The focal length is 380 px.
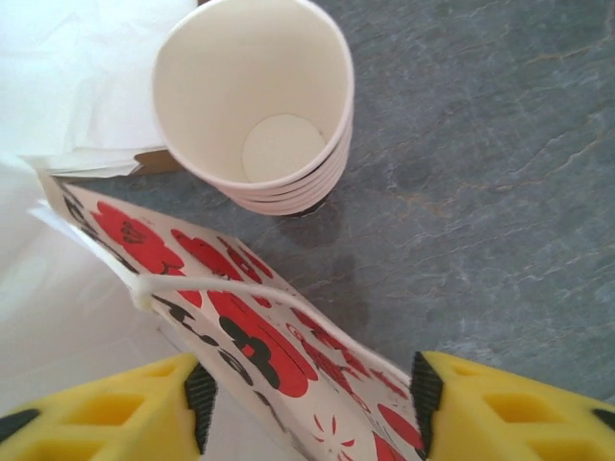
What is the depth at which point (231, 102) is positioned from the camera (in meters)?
0.214

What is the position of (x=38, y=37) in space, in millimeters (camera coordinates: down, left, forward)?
(-170, 244, 333)

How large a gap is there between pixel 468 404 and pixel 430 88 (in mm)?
337

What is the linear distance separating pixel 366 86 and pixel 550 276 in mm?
235

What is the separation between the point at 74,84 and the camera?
32.8cm

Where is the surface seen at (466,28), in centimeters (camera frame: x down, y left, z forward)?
(-18.9, -14.7, 35.4)

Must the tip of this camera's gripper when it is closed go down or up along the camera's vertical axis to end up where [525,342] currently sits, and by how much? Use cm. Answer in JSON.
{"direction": "down", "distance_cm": 6.3}

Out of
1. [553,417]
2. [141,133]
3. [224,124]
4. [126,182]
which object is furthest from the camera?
[126,182]

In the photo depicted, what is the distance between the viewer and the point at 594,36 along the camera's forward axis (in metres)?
0.344

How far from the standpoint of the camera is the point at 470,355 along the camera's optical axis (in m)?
0.319

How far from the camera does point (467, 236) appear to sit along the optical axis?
1.086 ft

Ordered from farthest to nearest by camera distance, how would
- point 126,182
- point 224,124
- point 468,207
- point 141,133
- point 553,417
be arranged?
point 126,182 → point 468,207 → point 141,133 → point 224,124 → point 553,417

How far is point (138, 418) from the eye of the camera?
0.062 metres

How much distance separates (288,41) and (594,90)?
0.315 meters

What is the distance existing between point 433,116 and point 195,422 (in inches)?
13.01

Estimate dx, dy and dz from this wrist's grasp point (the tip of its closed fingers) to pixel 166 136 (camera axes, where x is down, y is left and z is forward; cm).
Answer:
(-7.3, 6.1, 6.3)

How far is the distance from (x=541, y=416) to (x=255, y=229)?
0.295 m

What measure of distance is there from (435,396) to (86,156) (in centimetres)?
33.6

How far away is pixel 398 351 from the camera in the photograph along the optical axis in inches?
12.73

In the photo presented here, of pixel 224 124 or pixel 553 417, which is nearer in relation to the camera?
pixel 553 417

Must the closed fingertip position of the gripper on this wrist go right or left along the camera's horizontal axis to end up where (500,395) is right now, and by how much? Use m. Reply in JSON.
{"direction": "right", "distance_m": 0.035}

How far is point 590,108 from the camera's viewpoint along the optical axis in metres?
0.337

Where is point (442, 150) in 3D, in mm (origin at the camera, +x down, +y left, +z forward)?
(-70, -119, 341)

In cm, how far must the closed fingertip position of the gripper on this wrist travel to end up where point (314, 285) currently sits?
24.3

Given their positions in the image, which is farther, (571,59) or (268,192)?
(571,59)

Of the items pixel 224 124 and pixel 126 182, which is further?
pixel 126 182

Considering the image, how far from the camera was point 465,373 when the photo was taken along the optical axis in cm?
7.7
